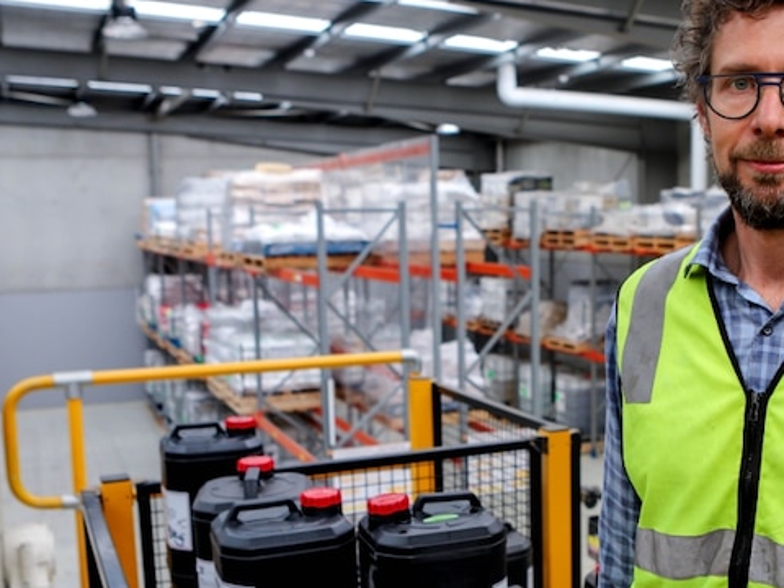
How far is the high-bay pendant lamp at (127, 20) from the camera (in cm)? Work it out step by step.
Opposite edges: (101, 31), (147, 31)
True size: about 34.8 cm
Size in pixels = 147 - 101 = 46 px
Focal length: about 980 px
Depth = focal length * true size / size in pixels = 980 * 34.8 / 46 = 741.4 cm
